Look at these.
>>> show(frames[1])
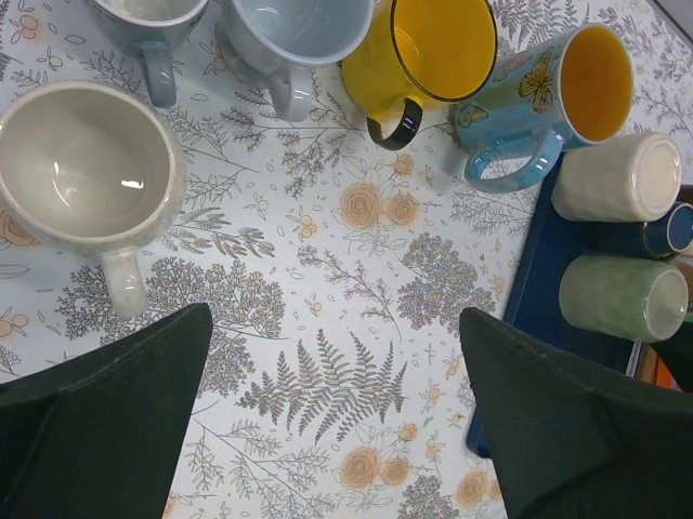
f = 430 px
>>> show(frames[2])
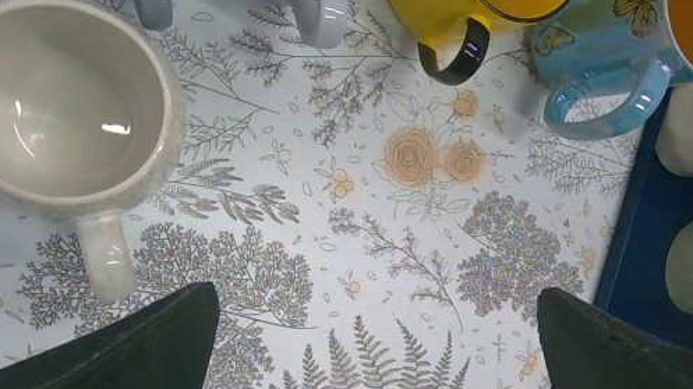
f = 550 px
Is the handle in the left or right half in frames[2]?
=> left
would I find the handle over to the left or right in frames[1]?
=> left
